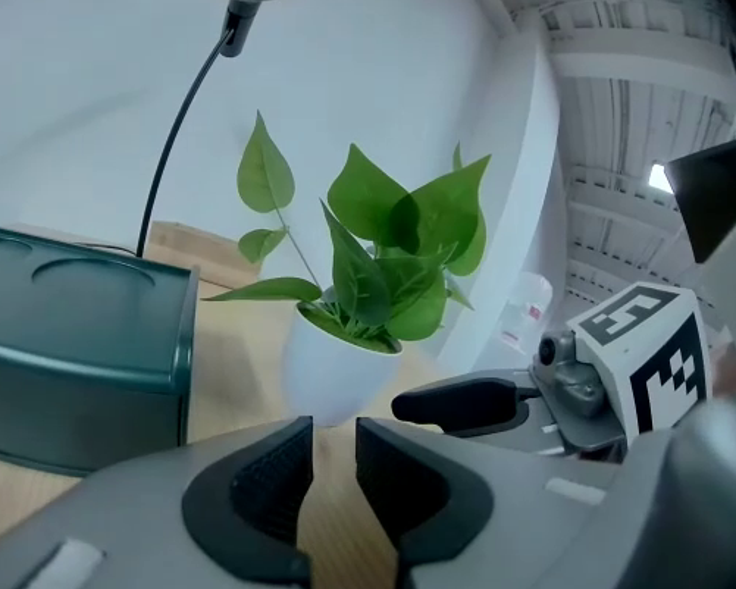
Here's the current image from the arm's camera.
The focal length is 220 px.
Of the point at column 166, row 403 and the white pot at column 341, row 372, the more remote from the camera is the white pot at column 341, row 372.
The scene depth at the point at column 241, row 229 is four hundred eighty-eight millimetres.
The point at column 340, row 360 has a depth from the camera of one hundred forty-two millimetres.
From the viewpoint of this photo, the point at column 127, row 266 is one hundred thirteen millimetres away.
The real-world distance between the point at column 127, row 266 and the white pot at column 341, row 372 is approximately one hundred eighty-nine millimetres.
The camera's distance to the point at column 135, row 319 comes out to seventy-one millimetres.
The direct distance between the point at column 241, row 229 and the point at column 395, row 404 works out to five hundred twenty-seven millimetres.
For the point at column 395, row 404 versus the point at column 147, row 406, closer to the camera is the point at column 147, row 406.
